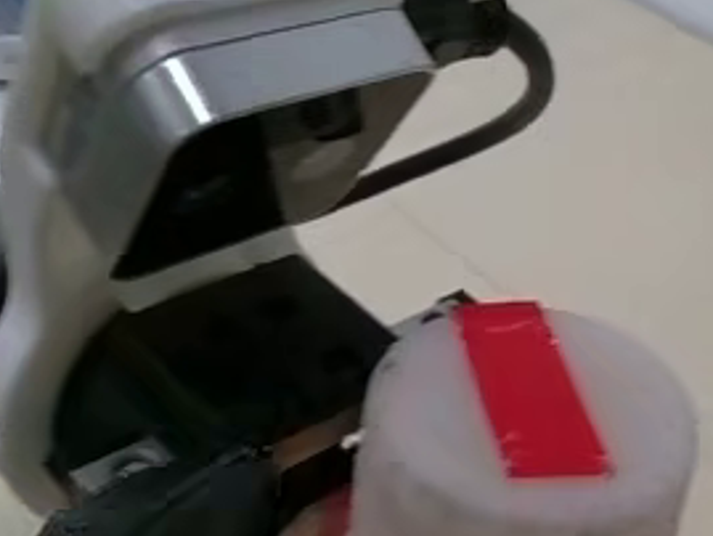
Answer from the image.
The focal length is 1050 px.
how far past the spot at pixel x=526, y=354 is the spot at pixel x=186, y=364, depth-wise
Use centimeters.
=> About 4.3 cm.
What's the camera's distance to the spot at pixel x=269, y=500 in centimeters?
=> It's about 10.9 cm away.
Any idea how far the spot at pixel x=186, y=364 is from the spot at pixel x=170, y=452 in centimeters?
=> Roughly 1.3 cm.
distance camera the spot at pixel x=152, y=455
Use centimeters.
=> Around 15.8 cm.
What distance separates the spot at pixel x=512, y=505 from the camera in centimeters?
=> Looks like 10.1 cm.
Now find how far the spot at pixel x=269, y=500 is from the spot at pixel x=512, y=505. Use centimeters.
=> It comes to 2.6 cm.
Estimate the camera's range to the spot at pixel x=247, y=333. Use centimeters.
=> It's 16.8 cm away.
